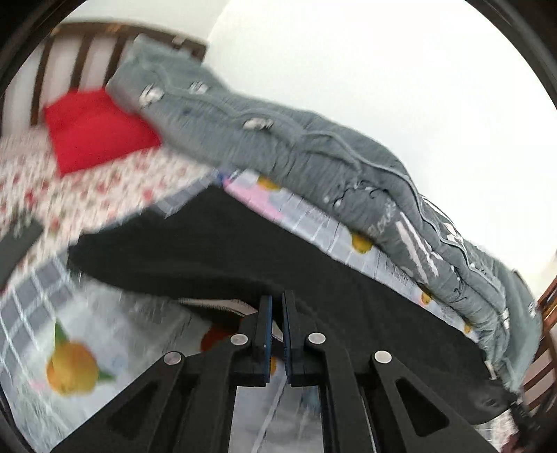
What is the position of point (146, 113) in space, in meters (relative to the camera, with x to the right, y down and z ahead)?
(-0.317, -0.314, 0.388)

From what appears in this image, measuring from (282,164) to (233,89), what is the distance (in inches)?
19.76

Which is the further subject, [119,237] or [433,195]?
[433,195]

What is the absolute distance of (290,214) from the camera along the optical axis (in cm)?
43.3

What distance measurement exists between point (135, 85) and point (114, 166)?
0.25 m

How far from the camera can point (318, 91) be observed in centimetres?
59.9

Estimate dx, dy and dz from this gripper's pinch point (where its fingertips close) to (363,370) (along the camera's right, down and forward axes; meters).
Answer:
(0.031, 0.010, -0.071)

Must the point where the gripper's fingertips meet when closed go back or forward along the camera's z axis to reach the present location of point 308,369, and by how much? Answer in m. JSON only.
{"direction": "back", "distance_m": 0.066}

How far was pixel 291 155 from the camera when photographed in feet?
1.57

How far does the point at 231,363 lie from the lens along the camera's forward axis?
2.55 inches

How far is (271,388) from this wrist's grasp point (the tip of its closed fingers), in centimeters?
12.2

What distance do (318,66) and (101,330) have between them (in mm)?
863

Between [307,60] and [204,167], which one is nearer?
[204,167]

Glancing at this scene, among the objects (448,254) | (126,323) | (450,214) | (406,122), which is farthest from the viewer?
(450,214)

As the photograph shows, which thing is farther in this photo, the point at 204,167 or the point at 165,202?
the point at 204,167

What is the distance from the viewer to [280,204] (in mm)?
439

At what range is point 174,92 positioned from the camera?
39.4 cm

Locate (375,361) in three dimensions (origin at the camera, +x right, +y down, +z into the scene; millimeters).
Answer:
(35, 41, 60)

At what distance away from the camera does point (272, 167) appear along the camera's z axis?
48.4 cm

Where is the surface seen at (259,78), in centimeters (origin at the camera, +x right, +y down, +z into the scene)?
(-5.9, -61.0, 63.6)

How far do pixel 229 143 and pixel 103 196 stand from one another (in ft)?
0.98

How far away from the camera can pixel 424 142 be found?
542mm

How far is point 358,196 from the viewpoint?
448 mm

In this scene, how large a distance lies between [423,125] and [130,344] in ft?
2.88

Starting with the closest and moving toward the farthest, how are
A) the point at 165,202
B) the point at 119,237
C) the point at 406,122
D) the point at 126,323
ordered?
the point at 126,323
the point at 119,237
the point at 165,202
the point at 406,122

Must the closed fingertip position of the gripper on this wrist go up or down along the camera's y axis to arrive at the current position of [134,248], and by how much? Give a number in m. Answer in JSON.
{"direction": "up", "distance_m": 0.028}

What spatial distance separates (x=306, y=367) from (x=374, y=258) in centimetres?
43.5
